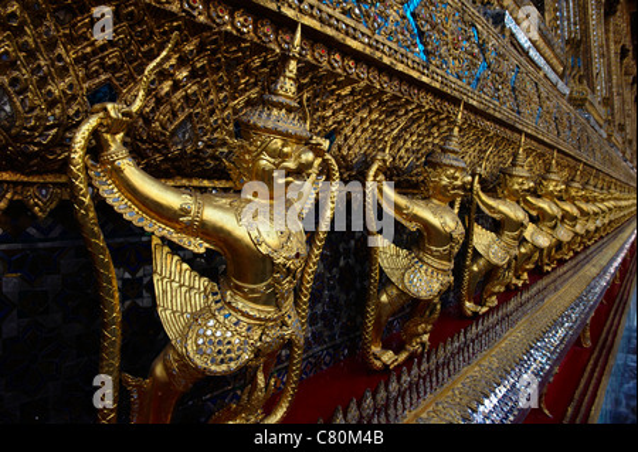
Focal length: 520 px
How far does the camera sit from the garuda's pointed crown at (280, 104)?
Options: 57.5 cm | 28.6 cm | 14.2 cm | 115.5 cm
115.5 cm

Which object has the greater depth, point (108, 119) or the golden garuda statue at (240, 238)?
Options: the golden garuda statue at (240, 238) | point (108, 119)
the golden garuda statue at (240, 238)

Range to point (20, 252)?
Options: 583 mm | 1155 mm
1155 mm

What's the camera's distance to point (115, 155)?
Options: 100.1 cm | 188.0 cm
100.1 cm

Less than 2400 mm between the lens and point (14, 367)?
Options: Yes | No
Yes

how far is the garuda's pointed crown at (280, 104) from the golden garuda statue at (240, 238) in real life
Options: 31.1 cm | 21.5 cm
31.1 cm

